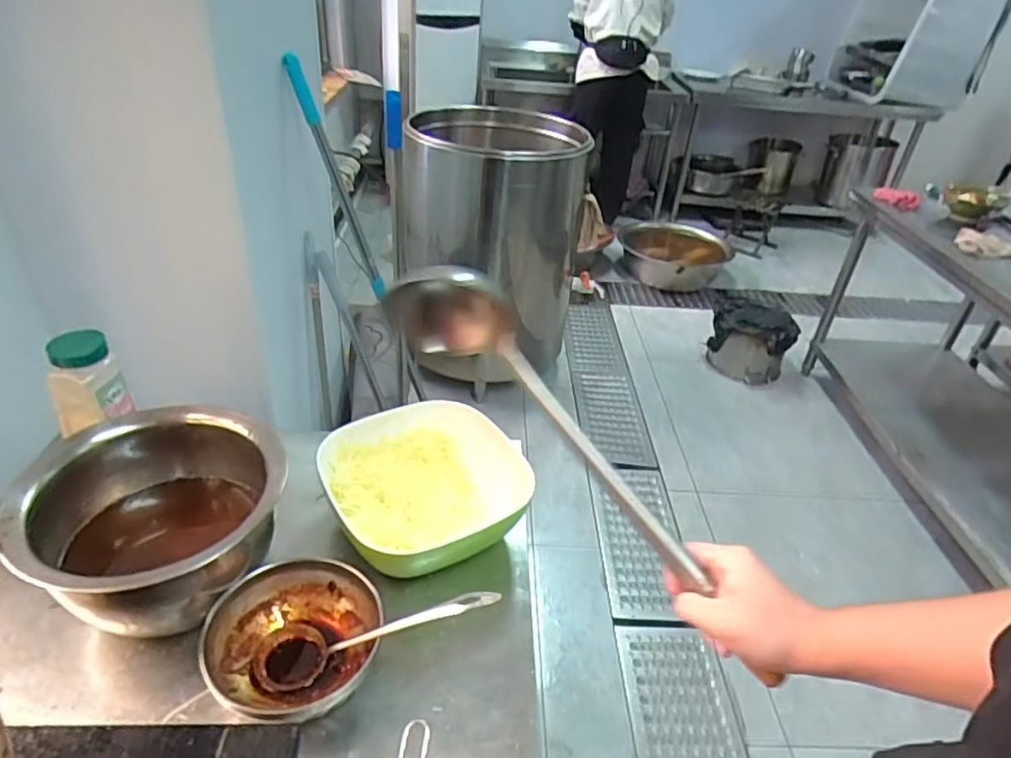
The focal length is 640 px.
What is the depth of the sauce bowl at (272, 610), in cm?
66.4
